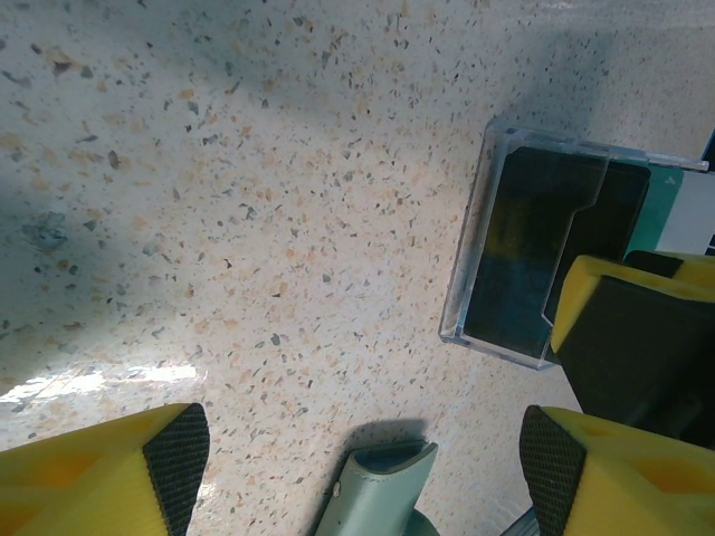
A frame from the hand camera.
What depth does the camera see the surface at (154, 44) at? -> 3.5 in
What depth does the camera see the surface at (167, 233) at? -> 4.2 in
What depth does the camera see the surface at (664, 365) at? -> 4.9 in
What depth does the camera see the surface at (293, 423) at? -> 6.5 in
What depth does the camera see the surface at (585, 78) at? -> 9.3 in
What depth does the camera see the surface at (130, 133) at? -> 3.6 in
